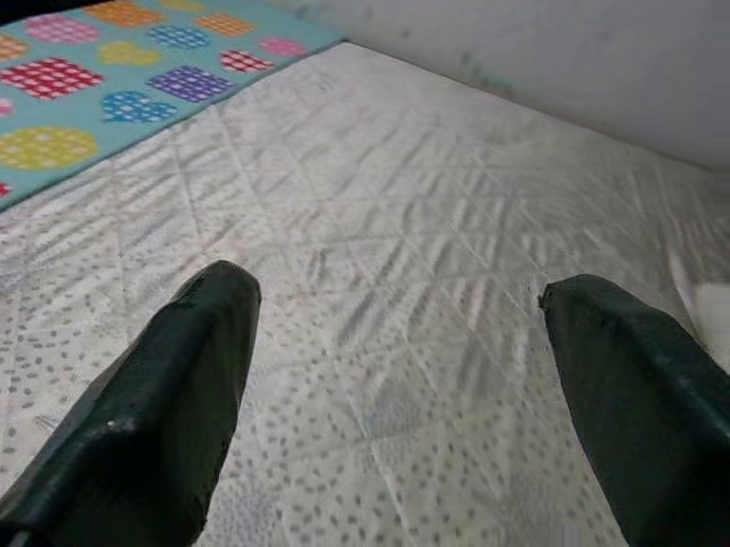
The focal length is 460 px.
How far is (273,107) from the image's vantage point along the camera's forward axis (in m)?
0.929

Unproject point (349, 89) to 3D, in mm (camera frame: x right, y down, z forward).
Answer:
(-41, -421, 1073)

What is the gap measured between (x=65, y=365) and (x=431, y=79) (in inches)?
43.55

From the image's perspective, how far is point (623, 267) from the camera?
0.786 meters

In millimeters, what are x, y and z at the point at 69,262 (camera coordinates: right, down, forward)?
(-346, -10, 536)

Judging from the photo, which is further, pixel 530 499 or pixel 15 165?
pixel 15 165

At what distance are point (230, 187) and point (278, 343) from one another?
0.987ft

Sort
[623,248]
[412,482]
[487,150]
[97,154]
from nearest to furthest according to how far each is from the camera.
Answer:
1. [412,482]
2. [97,154]
3. [623,248]
4. [487,150]

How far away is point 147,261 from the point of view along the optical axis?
1.842 feet

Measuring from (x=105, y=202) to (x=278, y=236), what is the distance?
9.27 inches

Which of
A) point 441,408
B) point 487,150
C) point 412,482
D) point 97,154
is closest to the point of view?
point 412,482

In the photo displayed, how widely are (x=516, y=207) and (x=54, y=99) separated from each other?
82.2cm

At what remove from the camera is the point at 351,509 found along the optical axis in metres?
0.402

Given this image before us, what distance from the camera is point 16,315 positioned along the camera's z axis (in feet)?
1.553

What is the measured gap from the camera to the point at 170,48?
101.9cm

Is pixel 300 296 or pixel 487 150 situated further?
pixel 487 150

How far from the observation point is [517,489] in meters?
0.448

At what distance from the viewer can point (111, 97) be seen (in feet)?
2.704

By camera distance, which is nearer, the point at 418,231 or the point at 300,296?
the point at 300,296

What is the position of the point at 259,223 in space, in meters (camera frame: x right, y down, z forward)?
(-0.152, -0.067, 0.655)

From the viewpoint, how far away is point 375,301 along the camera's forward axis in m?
0.592

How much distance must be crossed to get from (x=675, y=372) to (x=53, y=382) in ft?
1.653

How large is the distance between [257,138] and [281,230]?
26.1 cm
